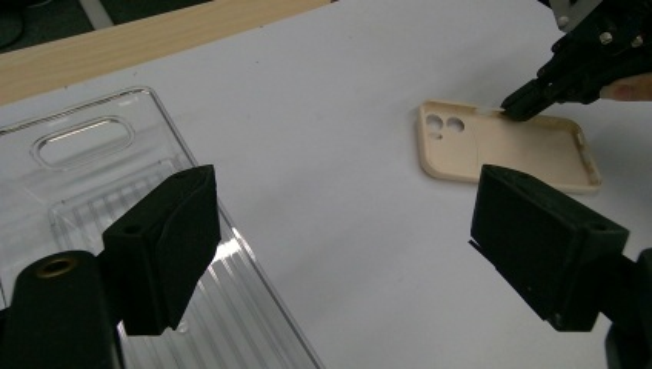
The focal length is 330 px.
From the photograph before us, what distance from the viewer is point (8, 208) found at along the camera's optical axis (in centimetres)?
22.6

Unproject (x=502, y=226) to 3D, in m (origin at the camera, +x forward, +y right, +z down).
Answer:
(0.088, 0.047, 0.011)

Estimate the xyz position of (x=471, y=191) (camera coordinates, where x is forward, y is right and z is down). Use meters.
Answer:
(0.290, 0.127, 0.006)

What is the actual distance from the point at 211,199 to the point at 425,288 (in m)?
0.193

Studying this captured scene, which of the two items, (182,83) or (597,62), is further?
(182,83)

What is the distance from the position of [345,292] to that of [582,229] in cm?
17.9

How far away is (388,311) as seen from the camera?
22.6cm

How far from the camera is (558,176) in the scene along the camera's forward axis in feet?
1.024

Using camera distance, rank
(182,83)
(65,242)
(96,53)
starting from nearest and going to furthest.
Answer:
(65,242)
(182,83)
(96,53)

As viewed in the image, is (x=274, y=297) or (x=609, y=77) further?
(x=609, y=77)

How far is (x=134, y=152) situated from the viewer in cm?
26.3

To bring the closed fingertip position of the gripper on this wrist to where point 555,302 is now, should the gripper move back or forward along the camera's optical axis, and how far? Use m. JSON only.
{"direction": "back", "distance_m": 0.039}

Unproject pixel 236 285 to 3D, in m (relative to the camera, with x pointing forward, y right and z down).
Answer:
(0.221, -0.059, 0.067)

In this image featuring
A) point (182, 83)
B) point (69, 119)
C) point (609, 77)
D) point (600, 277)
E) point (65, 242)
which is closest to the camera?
point (600, 277)

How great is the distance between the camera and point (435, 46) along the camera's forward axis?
1.290 ft

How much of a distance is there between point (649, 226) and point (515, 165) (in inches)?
4.91

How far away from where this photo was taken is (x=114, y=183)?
24.6cm

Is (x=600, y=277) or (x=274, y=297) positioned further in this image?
(x=274, y=297)

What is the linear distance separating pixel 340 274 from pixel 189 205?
0.565 ft

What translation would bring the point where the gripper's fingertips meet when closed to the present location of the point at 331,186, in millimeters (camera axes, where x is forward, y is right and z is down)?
(161, -5, 0)

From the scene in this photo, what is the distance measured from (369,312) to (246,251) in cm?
9.4

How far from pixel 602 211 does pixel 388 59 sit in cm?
25.2

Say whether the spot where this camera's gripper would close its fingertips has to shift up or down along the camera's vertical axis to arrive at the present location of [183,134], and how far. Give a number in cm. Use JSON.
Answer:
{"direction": "up", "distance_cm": 4.4}

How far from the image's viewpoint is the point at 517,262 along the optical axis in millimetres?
83

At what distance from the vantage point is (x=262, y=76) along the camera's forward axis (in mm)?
329

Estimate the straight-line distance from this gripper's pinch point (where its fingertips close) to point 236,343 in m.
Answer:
0.146

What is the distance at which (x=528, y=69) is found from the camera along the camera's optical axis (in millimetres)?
395
